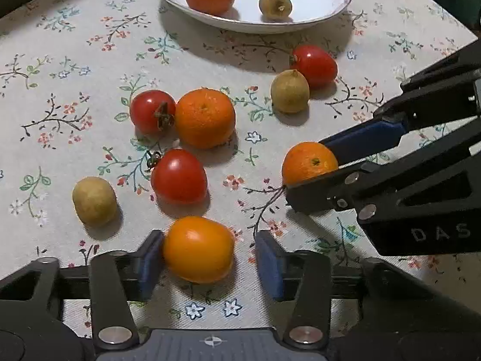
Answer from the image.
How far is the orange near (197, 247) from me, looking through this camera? approx. 13.7 centimeters
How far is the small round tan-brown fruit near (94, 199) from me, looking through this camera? approx. 15.5 centimeters
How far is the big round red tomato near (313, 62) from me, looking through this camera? approx. 20.3 centimeters
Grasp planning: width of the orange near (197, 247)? approx. 3.2 centimeters
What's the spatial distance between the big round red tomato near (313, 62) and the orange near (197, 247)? approx. 14.4 centimeters
